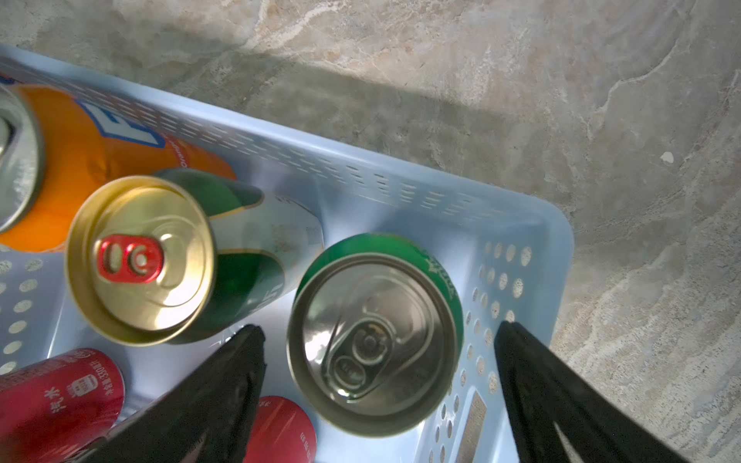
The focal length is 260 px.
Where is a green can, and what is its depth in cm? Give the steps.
Location: (366, 391)
Opposite edges: (291, 313), (459, 355)
Size in pixels = sqrt((459 - 291)**2 + (355 - 313)**2) = 173 px
True size ~ 5.0 cm
Depth = focal length * true size / size in pixels = 260 * 5.0 / 173 = 7.5 cm
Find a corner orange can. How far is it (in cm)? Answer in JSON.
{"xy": [70, 147], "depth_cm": 10.1}
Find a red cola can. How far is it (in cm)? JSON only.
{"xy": [81, 402], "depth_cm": 17.5}
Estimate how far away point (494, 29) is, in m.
0.21
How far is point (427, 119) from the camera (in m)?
0.21
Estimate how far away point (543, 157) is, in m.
0.20
